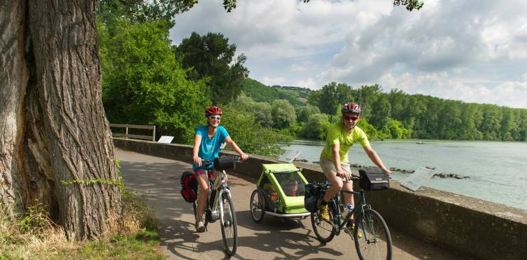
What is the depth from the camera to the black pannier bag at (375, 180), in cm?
405.1
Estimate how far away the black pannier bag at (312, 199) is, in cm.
495.7
